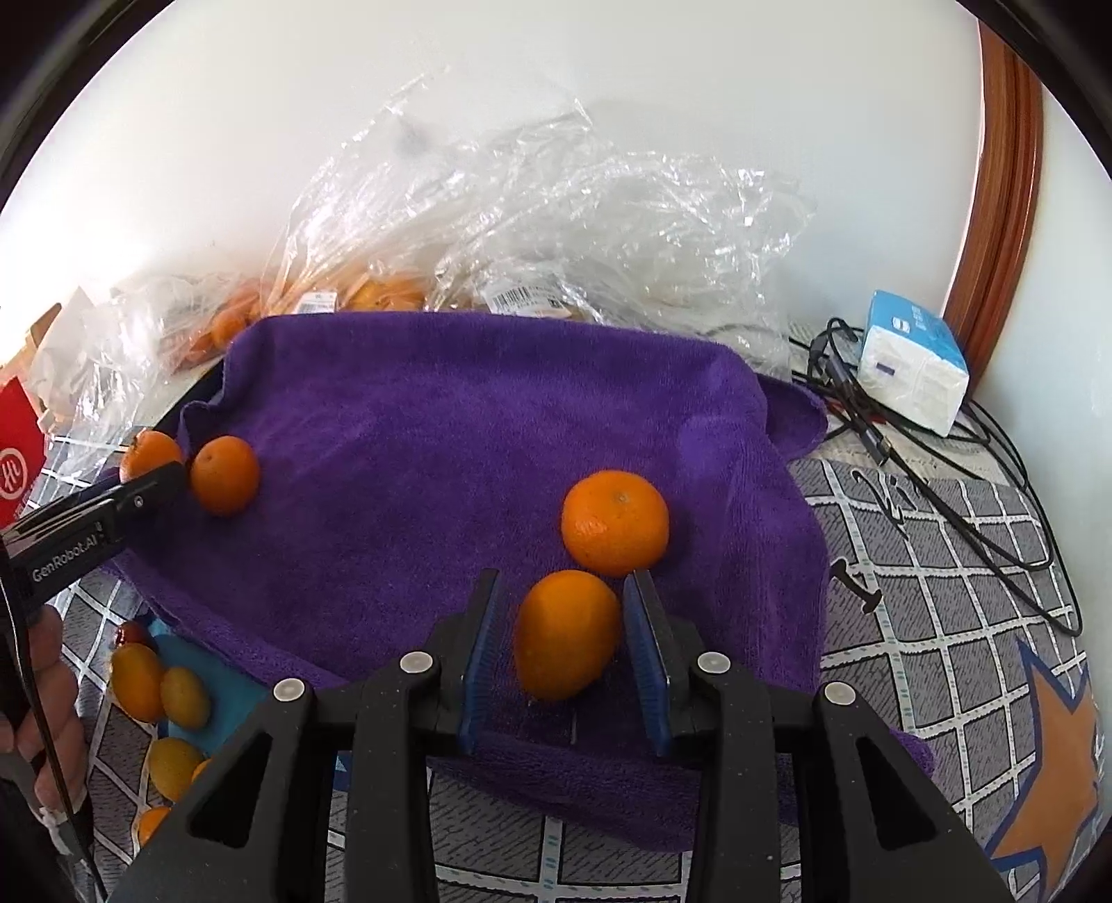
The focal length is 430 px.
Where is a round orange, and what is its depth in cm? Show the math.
Location: (615, 521)
Edge pixels: (560, 524), (669, 524)
Span in pixels = 669 − 560 = 109 px
Real span ≈ 3.8 cm
Distance from the camera = focal length × real span / span in pixels = 430 × 3.8 / 109 = 15.0 cm
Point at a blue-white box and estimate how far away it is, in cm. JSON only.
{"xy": [910, 361], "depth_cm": 22.2}
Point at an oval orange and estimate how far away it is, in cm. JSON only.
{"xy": [567, 632], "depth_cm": 10.7}
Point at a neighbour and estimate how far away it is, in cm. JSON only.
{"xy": [224, 473], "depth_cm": 15.7}
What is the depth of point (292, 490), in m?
0.181
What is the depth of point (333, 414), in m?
0.223
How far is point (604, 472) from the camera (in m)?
0.156
